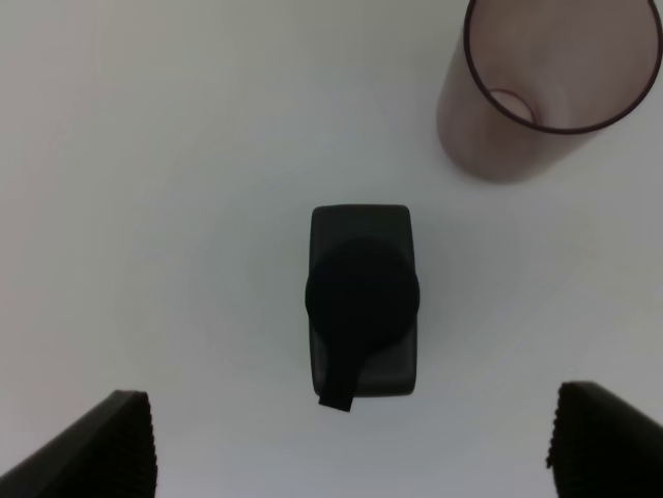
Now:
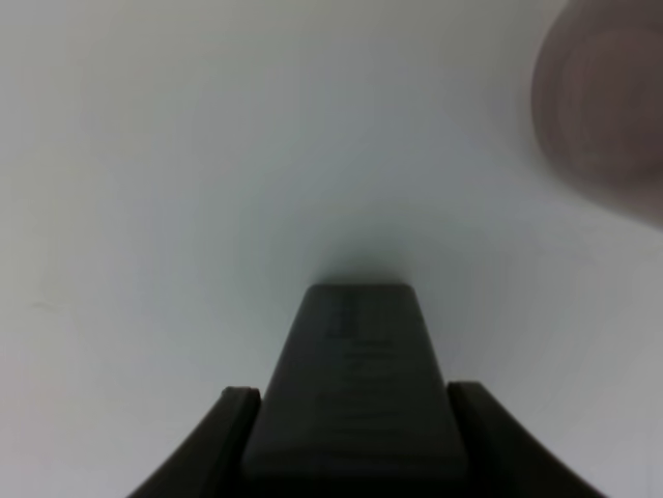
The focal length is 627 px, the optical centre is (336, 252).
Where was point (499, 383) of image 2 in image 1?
[435, 296]
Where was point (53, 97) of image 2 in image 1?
[183, 136]
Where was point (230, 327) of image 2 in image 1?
[274, 264]
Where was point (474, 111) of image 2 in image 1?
[410, 142]
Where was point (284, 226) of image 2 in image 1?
[307, 205]
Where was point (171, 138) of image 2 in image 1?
[246, 157]
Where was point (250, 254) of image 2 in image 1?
[287, 221]
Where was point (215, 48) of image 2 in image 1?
[272, 111]
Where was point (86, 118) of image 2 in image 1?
[200, 147]
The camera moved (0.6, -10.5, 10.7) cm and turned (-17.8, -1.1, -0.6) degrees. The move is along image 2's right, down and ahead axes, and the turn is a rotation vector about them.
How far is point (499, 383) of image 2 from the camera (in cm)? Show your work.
Same point in image 1: (435, 296)
Lens distortion: small
Without the rotation = (435, 296) rotated by (17.8, 1.1, 0.6) degrees = (451, 99)
Disparity in y = 99 - 383 = -284 px
Pixels from centre = 99 - 252 = -153 px
Depth = (focal length × move down - pixels from centre × move ahead) / disparity = (627 × (-10.5) - (-153) × 10.7) / (-284) = (-6583.5 - (-1637.1)) / (-284) = -4946.4 / (-284) = 17.4 cm
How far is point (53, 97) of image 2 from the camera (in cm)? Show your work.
Same point in image 1: (183, 136)
Lens distortion: small
Without the rotation = (183, 136) rotated by (17.8, 1.1, 0.6) degrees = (181, -86)
Disparity in y = -86 - 97 = -183 px
Pixels from centre = -86 - 252 = -338 px
Depth = (focal length × move down - pixels from centre × move ahead) / disparity = (627 × (-10.5) - (-338) × 10.7) / (-183) = (-6583.5 - (-3616.6)) / (-183) = -2966.9 / (-183) = 16.2 cm
